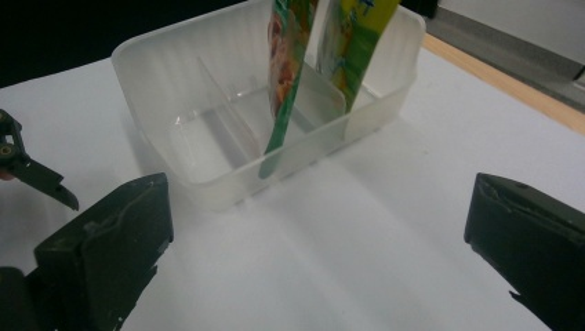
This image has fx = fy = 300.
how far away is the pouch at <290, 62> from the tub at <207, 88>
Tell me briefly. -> About 14.2 cm.
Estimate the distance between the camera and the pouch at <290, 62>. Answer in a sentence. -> It's about 19.5 cm away.
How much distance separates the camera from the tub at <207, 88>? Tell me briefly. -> Roughly 30.8 cm.
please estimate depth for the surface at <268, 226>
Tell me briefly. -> Close to 23.7 cm.
